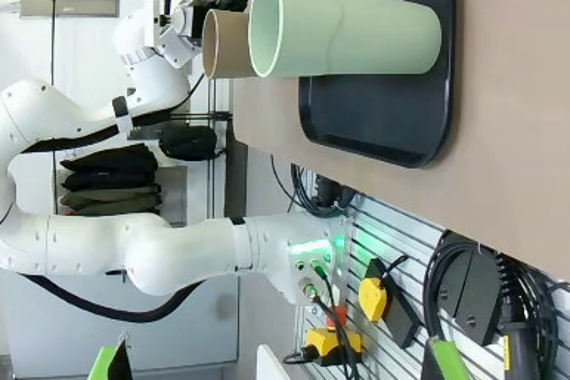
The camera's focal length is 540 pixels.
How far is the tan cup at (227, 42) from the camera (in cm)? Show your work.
Physical span ~ 7.9 cm
Endpoints: (226, 11), (229, 78)
Span in pixels = sqrt((229 - 226)**2 + (78 - 11)**2) = 67 px
Distance from the camera = focal length * physical span / span in pixels = 540 * 7.9 / 67 = 63.7 cm
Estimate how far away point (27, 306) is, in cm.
390.9
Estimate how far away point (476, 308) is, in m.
0.62
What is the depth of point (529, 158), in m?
0.36
